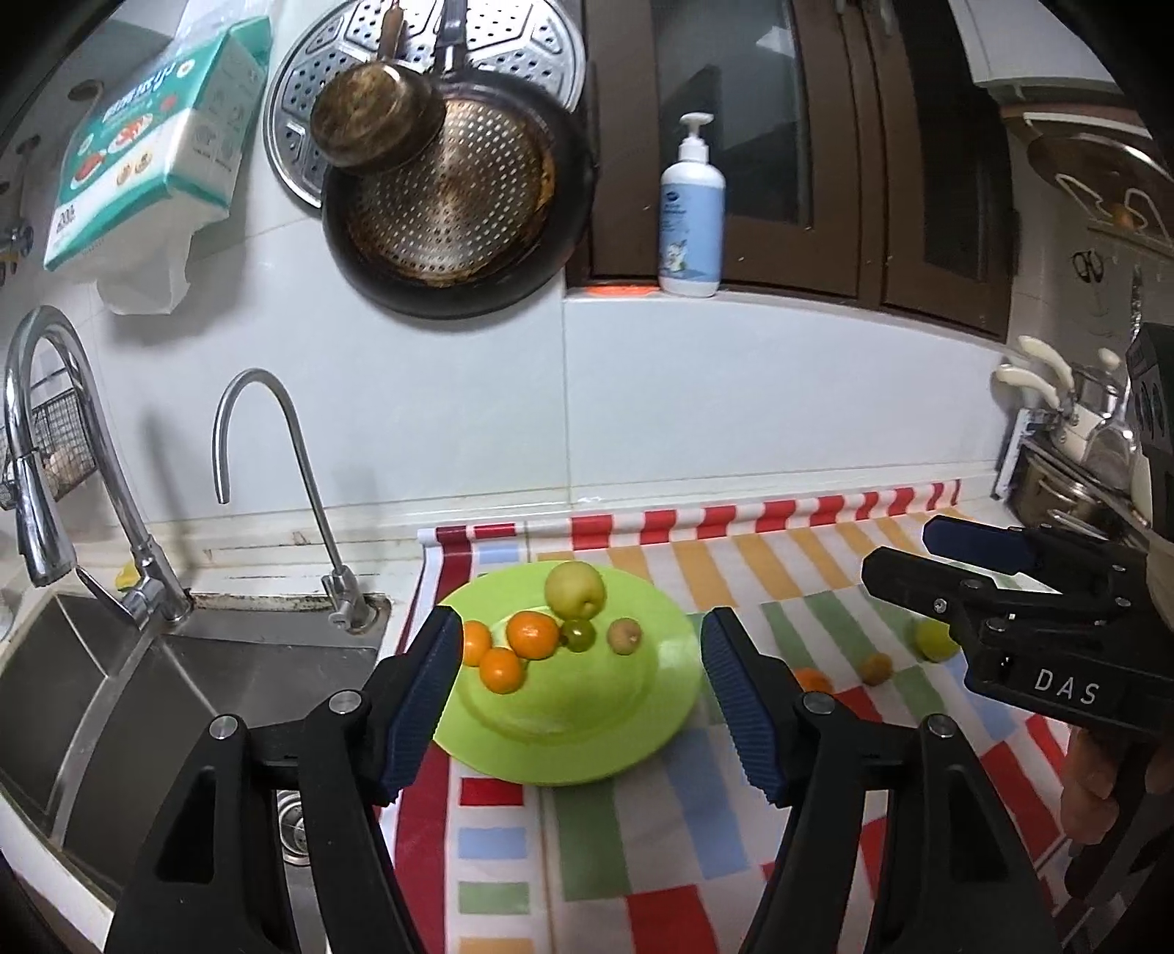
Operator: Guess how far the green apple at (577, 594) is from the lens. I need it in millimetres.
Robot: 348 millimetres, roughly.
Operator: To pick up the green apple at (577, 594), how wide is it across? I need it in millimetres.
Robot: Around 49 millimetres, I'd say.
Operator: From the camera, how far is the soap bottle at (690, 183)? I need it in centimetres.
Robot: Approximately 32.2 centimetres.
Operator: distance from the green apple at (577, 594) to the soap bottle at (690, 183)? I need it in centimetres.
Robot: It's about 37.1 centimetres.
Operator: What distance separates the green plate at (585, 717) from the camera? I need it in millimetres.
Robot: Looks like 285 millimetres.
